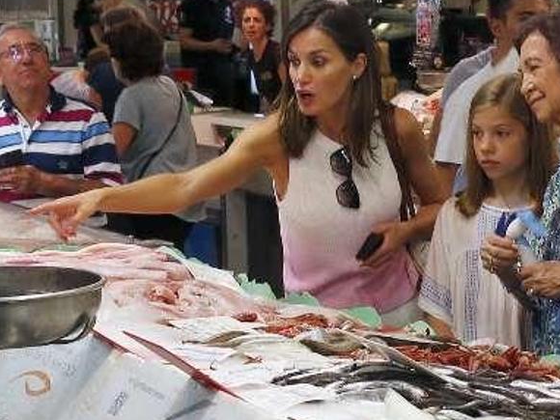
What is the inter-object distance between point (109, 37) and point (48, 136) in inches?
53.2

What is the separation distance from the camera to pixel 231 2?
11182 millimetres

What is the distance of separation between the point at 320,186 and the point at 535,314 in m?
0.78

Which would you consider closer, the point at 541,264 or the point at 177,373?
the point at 177,373

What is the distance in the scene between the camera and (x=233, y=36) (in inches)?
437

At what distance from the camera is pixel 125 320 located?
2982mm

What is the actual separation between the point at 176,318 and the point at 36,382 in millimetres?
332

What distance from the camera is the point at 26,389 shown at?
2925mm

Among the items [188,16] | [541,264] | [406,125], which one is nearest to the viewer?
[541,264]

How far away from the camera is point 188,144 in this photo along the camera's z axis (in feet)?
21.8

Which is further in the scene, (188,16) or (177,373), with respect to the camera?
(188,16)

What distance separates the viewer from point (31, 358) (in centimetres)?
302

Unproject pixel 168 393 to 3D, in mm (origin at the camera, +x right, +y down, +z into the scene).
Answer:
(-204, 335, 2478)

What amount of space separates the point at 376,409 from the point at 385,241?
5.78 ft

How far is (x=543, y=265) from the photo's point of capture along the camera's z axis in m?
3.44

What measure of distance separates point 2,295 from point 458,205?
5.76ft

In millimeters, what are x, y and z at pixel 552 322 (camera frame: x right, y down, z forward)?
(713, 293, 3523)

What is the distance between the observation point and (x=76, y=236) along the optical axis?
4029mm

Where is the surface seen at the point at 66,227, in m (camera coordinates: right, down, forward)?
(-0.62, 0.05, 3.96)

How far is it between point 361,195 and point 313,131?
250 millimetres

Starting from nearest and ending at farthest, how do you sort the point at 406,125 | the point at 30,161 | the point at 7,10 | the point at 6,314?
the point at 6,314 < the point at 7,10 < the point at 406,125 < the point at 30,161

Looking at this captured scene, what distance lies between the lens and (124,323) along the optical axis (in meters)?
2.95

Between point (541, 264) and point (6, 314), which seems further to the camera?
point (541, 264)
